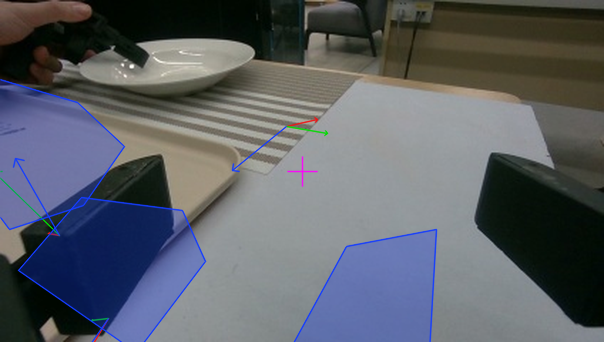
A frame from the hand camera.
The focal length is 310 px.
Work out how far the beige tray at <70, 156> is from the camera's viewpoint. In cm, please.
About 26.4 centimetres

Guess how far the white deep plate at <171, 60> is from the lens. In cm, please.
About 46.6 centimetres

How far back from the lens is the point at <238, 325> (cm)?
About 14.5 centimetres

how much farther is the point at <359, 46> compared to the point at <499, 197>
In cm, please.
About 362.6 centimetres

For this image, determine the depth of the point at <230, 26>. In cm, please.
About 143.5 centimetres

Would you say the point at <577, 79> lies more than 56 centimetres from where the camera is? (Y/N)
Y

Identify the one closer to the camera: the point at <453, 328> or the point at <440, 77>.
The point at <453, 328>

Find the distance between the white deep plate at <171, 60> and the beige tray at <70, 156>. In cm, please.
About 25.4 centimetres

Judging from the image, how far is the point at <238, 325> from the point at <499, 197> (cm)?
About 12.2 centimetres

